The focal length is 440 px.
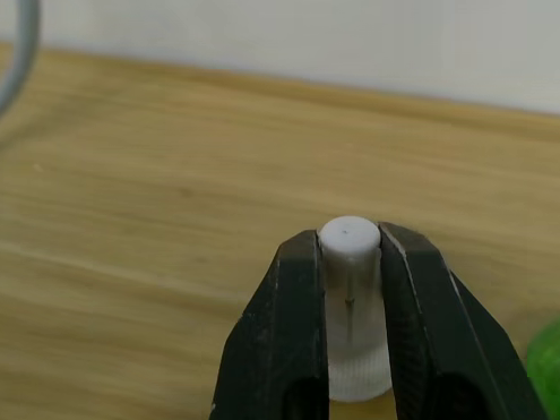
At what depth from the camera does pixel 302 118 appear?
17.4cm

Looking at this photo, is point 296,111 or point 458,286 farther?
point 296,111

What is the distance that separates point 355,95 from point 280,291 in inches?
5.04

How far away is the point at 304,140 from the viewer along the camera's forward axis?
0.166 meters

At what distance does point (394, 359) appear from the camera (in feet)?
0.264

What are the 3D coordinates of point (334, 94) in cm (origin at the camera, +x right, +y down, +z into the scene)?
(2.3, -4.8, 18.2)

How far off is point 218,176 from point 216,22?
0.070 metres

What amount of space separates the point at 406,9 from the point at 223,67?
0.084 m

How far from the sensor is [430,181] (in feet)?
0.495

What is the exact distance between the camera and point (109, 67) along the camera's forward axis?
0.655ft

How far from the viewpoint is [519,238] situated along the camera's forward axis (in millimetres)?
135

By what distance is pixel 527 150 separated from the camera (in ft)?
0.518

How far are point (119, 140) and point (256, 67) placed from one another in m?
0.066

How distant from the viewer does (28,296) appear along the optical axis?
131 mm

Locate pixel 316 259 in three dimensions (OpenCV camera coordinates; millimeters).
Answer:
(7, 9, 79)

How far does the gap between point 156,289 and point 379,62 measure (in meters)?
0.120

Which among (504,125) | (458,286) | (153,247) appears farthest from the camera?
(504,125)

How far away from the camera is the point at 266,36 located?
17.9 cm

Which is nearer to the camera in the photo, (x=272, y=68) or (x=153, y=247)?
(x=153, y=247)

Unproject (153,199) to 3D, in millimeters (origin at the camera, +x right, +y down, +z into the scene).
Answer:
(-42, -3, 151)

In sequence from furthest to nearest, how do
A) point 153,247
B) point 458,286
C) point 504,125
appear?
point 504,125
point 153,247
point 458,286

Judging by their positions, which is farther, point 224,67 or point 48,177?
point 224,67

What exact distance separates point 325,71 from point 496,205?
0.088 m
